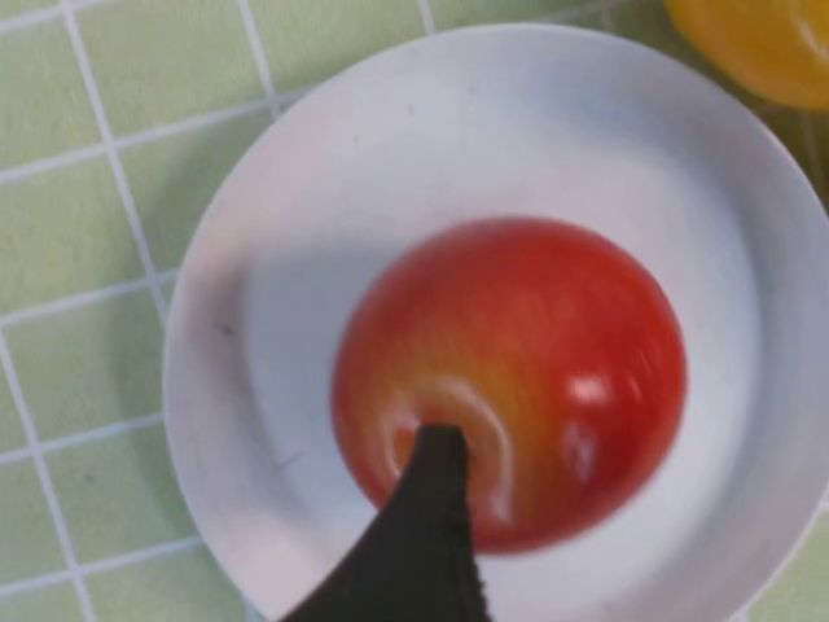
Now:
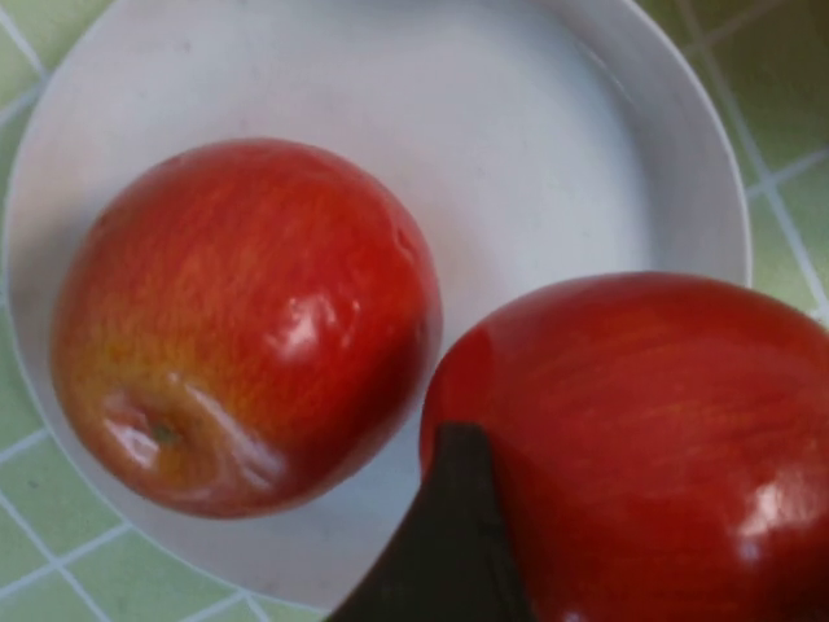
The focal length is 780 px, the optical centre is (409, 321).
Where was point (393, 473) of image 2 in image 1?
hidden
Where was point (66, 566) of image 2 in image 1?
[85, 577]
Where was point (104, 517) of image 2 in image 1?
[150, 531]
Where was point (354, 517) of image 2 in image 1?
hidden
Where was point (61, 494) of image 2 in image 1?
[115, 495]
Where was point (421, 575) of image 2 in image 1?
on the gripper
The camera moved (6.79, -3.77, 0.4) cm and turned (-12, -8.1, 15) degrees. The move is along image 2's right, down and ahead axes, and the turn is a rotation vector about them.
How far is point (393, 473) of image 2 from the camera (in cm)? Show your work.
Match in image 1: hidden, so can't triangulate
Depth by eye ≈ 23.7 cm
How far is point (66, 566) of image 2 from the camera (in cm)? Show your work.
Match in image 1: (85, 577)
Lens distortion: small
With the camera's turn undone = (85, 577) rotated by (12, 8.1, -15) degrees = (269, 454)
Disparity in x = 269 − 66 = 203 px
Pixels from centre = 269 − 409 = -140 px
Depth = (focal length × move right − pixels from centre × move ahead) ÷ disparity = (780 × 6.79 − (-140) × 0.4) ÷ 203 = (5296.2 − (-56)) ÷ 203 = 5352.2 ÷ 203 = 26.4 cm
